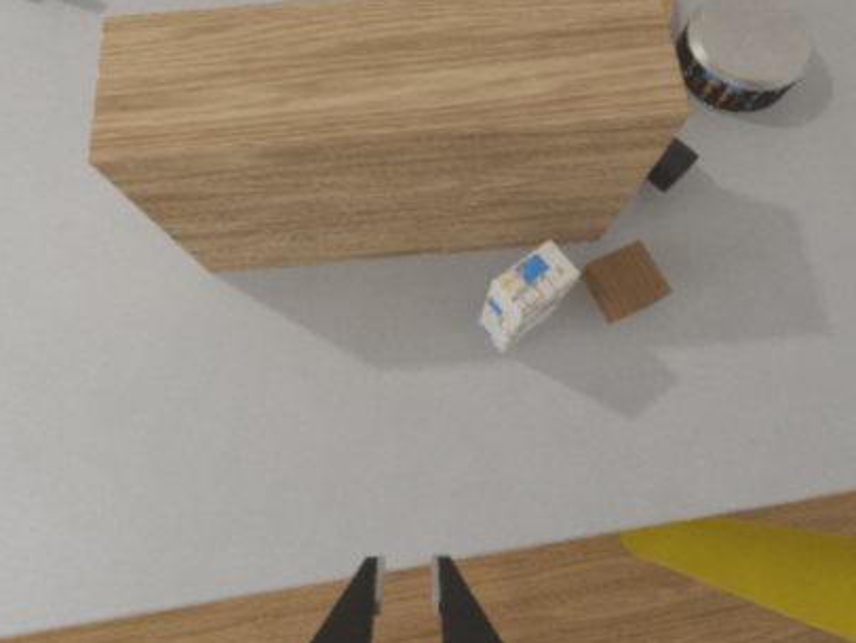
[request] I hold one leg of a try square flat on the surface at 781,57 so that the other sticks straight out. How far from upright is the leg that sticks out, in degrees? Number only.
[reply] 0
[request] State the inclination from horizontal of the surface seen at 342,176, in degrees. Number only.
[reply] 90
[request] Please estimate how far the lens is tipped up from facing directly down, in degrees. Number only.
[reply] 14
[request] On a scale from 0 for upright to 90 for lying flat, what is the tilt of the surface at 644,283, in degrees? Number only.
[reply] 90
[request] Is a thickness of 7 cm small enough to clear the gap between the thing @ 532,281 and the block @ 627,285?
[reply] No
